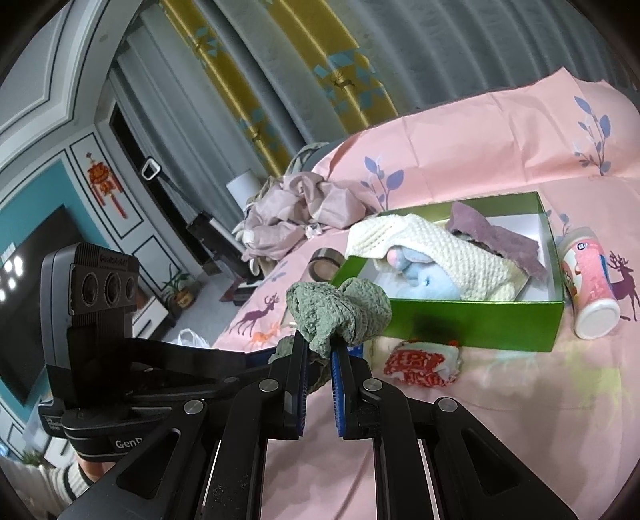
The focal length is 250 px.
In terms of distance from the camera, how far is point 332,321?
0.107 m

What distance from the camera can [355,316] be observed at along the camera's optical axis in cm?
10.9

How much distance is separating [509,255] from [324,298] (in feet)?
0.704

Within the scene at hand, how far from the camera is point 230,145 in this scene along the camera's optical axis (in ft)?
3.917

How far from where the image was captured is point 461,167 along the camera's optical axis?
0.443 metres

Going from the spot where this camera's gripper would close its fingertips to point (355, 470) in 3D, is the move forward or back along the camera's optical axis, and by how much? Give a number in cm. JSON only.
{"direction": "forward", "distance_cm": 3.7}

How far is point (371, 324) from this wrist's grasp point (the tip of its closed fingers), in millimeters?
29

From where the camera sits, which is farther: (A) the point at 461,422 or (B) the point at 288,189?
(B) the point at 288,189

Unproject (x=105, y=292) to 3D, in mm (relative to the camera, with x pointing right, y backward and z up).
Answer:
(-121, -102, -10)

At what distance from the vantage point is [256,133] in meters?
1.057

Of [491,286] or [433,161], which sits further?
[433,161]

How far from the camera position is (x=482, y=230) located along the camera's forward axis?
0.215 metres

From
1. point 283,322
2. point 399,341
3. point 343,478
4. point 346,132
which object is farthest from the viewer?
point 346,132

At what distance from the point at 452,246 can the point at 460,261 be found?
0.61 inches

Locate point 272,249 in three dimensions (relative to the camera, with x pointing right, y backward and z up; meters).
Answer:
(-0.117, -0.627, 0.063)

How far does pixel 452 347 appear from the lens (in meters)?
0.194

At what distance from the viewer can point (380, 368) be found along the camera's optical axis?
0.836 ft

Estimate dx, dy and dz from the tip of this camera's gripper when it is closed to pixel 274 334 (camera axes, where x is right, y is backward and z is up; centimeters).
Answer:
(-7.3, -27.2, -6.5)

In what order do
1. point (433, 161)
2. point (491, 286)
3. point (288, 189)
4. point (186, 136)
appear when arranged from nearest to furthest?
point (491, 286), point (433, 161), point (288, 189), point (186, 136)

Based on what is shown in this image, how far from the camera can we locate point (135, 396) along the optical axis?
0.088 meters

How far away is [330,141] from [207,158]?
0.814m

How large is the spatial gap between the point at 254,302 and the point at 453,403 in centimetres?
49.8

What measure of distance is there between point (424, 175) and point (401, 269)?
370 mm

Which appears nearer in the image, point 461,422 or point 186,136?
point 461,422

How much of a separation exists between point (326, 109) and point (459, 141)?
27.30 inches

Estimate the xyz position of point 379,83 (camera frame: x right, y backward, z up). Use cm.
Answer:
(25.2, -75.7, 77.4)

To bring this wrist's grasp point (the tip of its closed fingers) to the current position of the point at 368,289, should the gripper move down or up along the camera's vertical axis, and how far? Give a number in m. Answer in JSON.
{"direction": "up", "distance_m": 0.028}
